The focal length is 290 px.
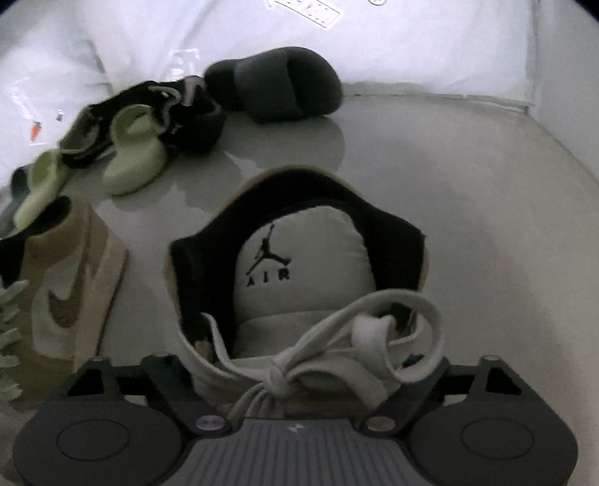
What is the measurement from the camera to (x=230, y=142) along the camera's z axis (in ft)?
1.232

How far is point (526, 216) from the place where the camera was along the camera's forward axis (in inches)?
8.73

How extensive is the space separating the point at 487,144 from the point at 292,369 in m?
0.404

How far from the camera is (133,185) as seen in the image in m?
0.318

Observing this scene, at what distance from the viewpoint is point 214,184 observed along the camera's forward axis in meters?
0.303

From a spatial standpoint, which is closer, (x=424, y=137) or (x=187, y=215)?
(x=187, y=215)

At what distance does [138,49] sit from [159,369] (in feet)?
1.998

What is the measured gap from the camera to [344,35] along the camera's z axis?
39.8cm

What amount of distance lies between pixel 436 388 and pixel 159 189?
34.2 centimetres

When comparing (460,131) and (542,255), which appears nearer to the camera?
(542,255)

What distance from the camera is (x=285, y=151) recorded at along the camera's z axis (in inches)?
13.13

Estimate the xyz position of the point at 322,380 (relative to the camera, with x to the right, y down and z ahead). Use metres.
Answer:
(0.006, 0.036, 0.069)

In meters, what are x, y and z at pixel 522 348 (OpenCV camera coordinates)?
(0.149, 0.065, 0.139)

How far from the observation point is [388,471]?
3.7 centimetres

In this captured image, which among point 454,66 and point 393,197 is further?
point 454,66

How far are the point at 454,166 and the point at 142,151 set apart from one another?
39.2 cm

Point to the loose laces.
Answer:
[335,338]

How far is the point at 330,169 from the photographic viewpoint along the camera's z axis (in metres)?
0.295
